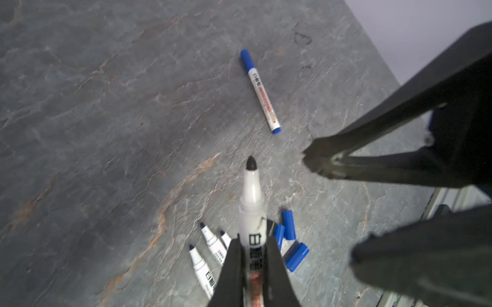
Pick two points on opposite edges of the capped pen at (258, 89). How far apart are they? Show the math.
Physical size ≈ 13.8 cm
Edge pixels: (242, 50), (277, 133)
Apparent size = √((277 - 242)² + (133 - 50)²) = 90 px
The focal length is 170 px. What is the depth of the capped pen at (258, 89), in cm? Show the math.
Depth = focal length · physical size / apparent size = 170 · 13.8 / 90 = 26.1 cm
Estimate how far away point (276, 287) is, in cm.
6.1
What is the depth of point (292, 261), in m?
0.218
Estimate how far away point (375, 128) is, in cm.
6.8
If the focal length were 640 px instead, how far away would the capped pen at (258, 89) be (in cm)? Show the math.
Depth = focal length · physical size / apparent size = 640 · 13.8 / 90 = 98.1 cm
